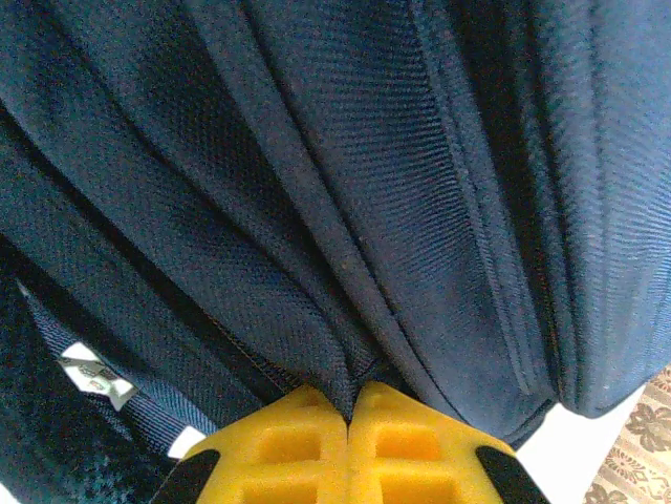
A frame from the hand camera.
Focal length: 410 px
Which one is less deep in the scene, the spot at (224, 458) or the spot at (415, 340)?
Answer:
the spot at (224, 458)
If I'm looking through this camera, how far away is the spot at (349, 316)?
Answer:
79 millimetres
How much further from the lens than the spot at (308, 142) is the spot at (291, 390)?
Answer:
29 millimetres
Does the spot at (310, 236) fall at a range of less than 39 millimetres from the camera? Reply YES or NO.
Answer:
NO
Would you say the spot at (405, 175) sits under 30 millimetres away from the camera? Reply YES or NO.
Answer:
NO
